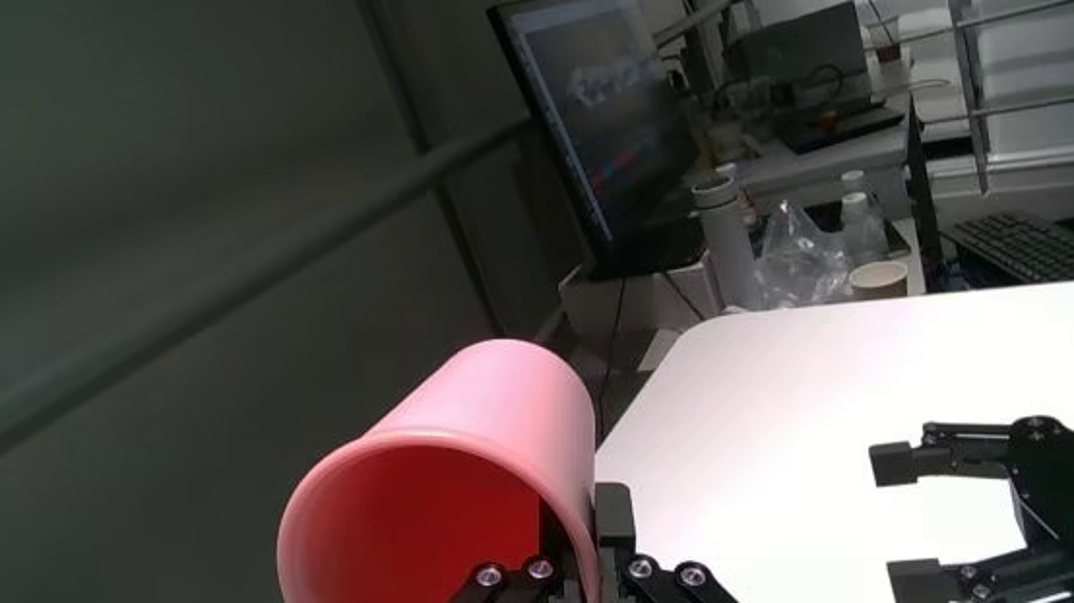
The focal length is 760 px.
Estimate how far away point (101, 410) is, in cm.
79.7
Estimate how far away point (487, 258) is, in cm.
152.0
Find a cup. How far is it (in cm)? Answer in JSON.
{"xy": [884, 278], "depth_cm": 97.8}
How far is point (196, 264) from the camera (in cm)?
94.3
